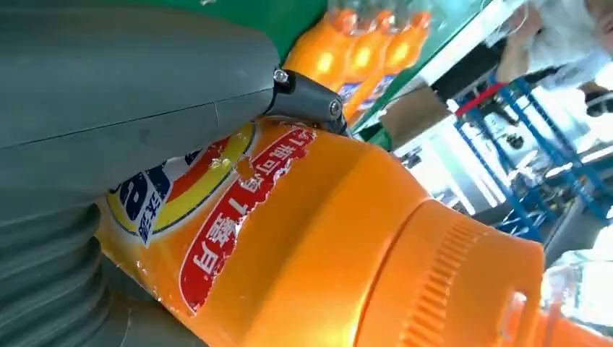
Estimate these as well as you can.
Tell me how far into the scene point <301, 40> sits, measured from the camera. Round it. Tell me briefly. I'd say 37 cm.
